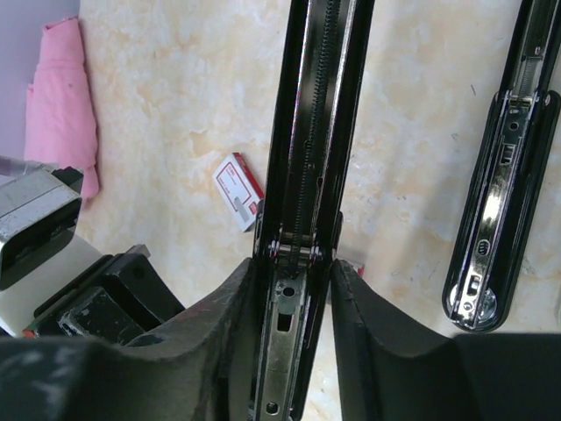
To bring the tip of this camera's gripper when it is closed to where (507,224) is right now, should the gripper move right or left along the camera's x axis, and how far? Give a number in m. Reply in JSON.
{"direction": "right", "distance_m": 0.124}

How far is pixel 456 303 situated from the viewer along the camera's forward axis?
0.24 m

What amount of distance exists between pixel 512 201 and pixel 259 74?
0.810ft

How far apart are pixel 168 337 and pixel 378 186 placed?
237 millimetres

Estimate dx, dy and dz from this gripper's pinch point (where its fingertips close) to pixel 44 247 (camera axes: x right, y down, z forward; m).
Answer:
(-0.118, -0.004, 0.036)

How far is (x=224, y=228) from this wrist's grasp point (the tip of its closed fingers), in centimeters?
26.4

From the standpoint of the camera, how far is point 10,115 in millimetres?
614

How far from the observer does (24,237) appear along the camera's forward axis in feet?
0.55

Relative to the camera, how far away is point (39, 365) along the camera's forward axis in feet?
0.11

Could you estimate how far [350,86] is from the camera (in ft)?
0.37

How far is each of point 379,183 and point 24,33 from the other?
1.934ft

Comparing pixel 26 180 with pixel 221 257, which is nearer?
pixel 26 180

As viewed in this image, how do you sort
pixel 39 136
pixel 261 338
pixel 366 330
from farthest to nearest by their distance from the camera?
pixel 39 136
pixel 261 338
pixel 366 330

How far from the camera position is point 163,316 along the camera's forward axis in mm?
207

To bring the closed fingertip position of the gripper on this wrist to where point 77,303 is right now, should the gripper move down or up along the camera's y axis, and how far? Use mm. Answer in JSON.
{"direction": "down", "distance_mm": 22}

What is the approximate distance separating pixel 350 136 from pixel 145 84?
1.403 ft

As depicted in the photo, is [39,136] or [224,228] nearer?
[224,228]

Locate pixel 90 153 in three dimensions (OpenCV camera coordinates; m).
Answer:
(-0.268, -0.082, 0.558)

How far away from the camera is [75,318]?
178 millimetres

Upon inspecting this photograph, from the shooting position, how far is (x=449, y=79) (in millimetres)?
247

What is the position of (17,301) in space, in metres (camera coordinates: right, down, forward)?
(-0.119, 0.041, 0.180)

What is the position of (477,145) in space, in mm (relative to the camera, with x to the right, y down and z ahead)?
(129, -43, 239)

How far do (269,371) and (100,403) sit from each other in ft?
0.38

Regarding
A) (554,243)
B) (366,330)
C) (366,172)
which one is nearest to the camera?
(366,330)

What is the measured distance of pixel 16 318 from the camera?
17.8cm

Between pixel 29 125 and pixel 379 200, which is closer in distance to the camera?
pixel 379 200

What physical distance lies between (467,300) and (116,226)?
0.48m
